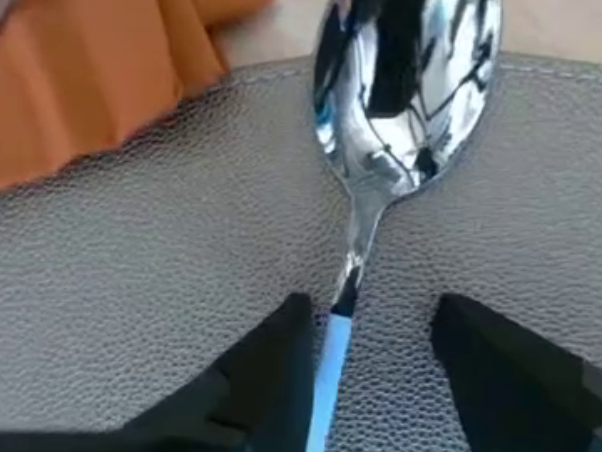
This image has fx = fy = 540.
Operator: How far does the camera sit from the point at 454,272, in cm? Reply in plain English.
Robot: The point at 454,272 appears at a camera distance of 10.0 centimeters.
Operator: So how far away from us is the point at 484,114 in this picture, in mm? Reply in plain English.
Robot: From where the picture was taken, the point at 484,114 is about 99 millimeters away.
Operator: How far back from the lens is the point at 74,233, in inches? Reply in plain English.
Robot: In this image, the depth of the point at 74,233 is roughly 4.4 inches.
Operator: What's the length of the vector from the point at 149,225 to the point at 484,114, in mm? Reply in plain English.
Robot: The distance of the point at 149,225 from the point at 484,114 is about 68 millimeters.
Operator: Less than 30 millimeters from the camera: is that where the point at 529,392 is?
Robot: No
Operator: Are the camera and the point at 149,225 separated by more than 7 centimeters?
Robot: Yes
